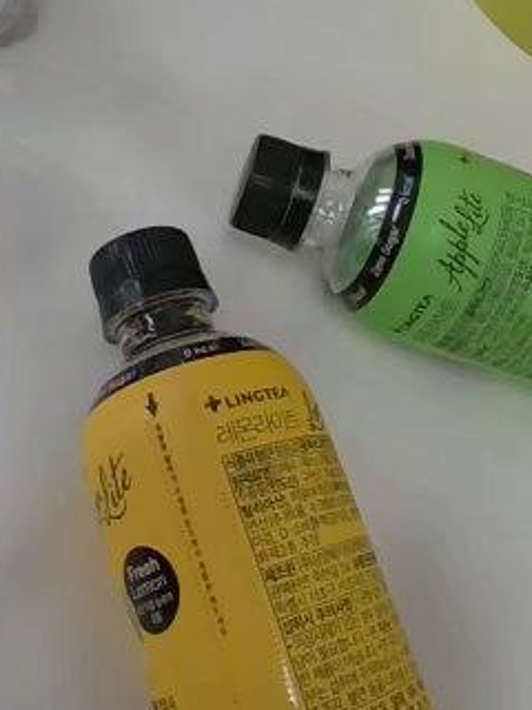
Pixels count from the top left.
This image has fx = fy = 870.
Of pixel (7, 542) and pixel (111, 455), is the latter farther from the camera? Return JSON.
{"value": false}
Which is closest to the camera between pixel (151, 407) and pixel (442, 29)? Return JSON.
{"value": "pixel (151, 407)"}
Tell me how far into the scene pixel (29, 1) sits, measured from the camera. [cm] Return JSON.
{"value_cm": 30.5}
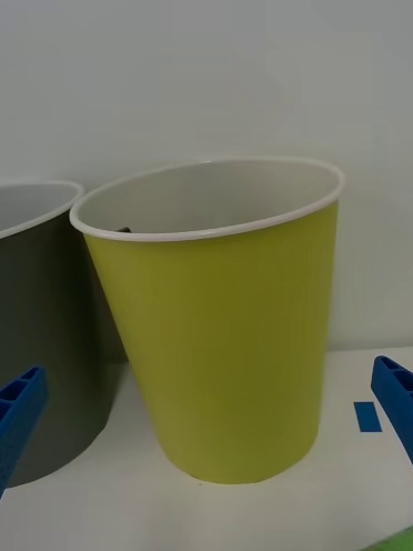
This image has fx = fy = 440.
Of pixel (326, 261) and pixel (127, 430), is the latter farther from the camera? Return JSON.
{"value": true}
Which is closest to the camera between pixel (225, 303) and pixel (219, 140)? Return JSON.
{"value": "pixel (225, 303)"}
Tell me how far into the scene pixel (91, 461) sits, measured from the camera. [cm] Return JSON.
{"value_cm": 40.8}
